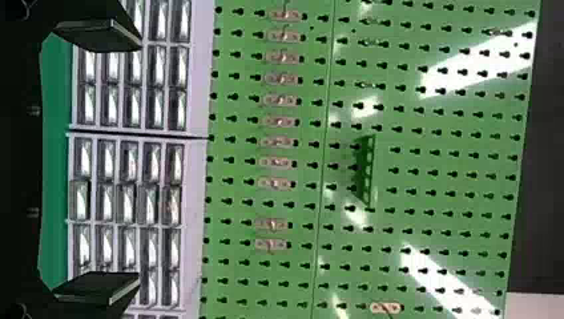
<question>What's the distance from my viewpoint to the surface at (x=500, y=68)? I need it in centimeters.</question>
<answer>approx. 68.8 cm</answer>
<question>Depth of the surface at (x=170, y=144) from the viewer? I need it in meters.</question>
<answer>approx. 0.527 m</answer>
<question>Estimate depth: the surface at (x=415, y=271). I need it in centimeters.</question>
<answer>approx. 71.3 cm</answer>
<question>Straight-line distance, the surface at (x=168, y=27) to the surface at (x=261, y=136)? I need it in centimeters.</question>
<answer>approx. 29.3 cm</answer>
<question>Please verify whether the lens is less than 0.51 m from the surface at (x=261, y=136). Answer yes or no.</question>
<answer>no</answer>
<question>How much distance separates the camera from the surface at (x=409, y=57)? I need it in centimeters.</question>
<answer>approx. 68.2 cm</answer>
